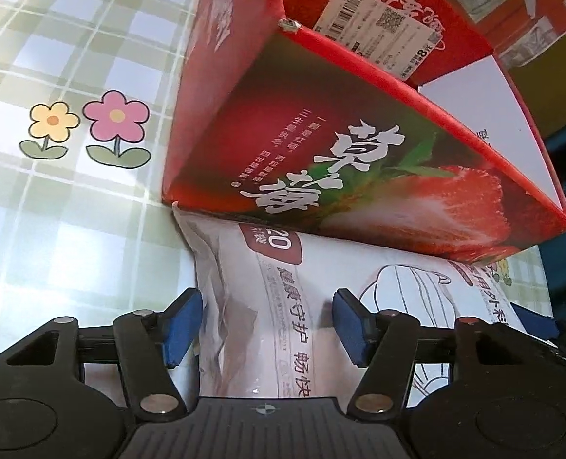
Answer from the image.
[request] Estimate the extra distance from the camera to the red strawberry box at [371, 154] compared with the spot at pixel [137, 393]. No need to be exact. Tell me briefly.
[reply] By about 8 centimeters.
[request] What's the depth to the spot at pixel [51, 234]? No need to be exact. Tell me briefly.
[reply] 14 centimeters.
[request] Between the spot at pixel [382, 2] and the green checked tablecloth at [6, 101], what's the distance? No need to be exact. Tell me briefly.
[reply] About 31 centimeters apart.
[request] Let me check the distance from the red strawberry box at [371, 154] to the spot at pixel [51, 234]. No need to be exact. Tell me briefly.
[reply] roughly 15 centimeters
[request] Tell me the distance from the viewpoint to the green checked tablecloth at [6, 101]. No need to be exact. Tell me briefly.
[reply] Somewhere near 15 centimeters.
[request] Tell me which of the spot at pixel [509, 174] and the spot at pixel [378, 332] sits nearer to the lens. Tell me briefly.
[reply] Going with the spot at pixel [378, 332].
